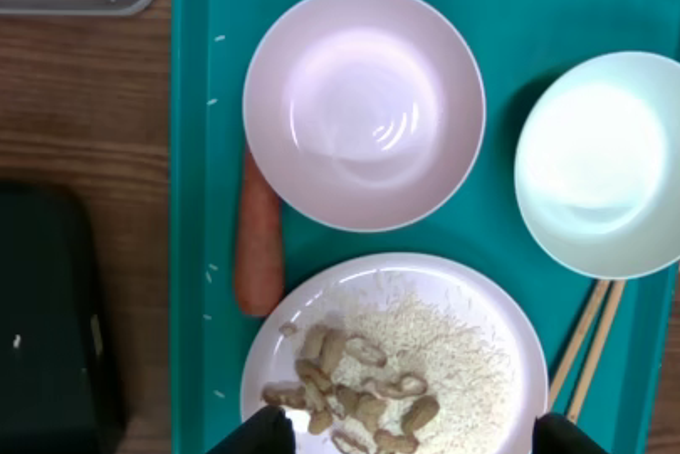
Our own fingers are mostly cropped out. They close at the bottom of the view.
Query: Question for the scene: gripper goes 0.14 m ahead in its facing direction — is the teal tray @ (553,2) still beyond it? Yes or no?
Result: yes
Query: Given the wrist camera frame, should the end effector be moved up or down to point directly at the teal tray?
Result: up
Query: Could you work out how far sideways the hand must move to line up with the teal tray, in metres? Round it.
Result: 0.08 m to the right
